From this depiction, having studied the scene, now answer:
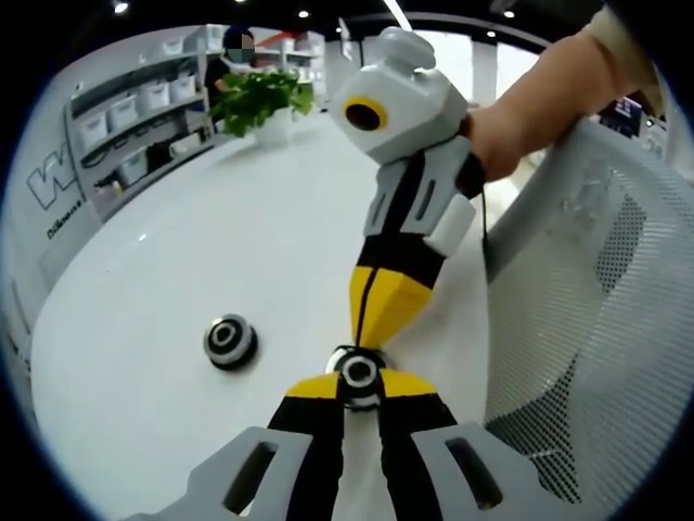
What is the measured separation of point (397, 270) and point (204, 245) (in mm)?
272

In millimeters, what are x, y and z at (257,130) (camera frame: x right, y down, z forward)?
(-326, -457, 627)

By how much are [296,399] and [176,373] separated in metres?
0.145

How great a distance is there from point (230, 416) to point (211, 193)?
1.486ft

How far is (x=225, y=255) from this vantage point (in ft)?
0.798

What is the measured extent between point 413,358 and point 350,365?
0.047 meters

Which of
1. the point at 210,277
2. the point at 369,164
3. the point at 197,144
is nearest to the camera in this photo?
the point at 210,277

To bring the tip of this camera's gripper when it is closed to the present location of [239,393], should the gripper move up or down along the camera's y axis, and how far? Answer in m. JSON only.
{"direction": "down", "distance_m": 0.030}

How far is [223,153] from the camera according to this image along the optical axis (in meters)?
0.755

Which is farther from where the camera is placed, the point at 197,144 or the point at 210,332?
the point at 197,144

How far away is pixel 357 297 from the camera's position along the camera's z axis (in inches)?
5.38

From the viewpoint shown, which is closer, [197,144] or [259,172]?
[259,172]

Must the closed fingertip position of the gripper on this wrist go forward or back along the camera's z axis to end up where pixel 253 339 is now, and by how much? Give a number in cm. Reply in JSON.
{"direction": "forward", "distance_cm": 3.7}

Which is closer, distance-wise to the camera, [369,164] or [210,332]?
[210,332]

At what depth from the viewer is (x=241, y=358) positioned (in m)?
0.138

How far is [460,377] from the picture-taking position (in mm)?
131

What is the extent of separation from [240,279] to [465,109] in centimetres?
24.0

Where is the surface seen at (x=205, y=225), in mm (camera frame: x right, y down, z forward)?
(-237, -66, 308)

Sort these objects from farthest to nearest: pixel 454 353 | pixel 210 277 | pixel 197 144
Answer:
pixel 197 144 → pixel 210 277 → pixel 454 353

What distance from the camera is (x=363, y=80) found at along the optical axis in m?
0.093

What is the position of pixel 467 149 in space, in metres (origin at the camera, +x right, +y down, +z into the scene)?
(0.059, -0.062, 0.099)

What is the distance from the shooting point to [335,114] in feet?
0.400

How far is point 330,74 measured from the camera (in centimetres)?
360.0

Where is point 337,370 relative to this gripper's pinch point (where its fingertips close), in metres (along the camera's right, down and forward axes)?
(-0.014, 0.003, 0.011)

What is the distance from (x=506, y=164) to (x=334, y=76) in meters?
5.305

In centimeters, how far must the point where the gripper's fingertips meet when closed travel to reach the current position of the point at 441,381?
5.8

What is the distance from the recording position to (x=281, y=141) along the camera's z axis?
2.206 ft
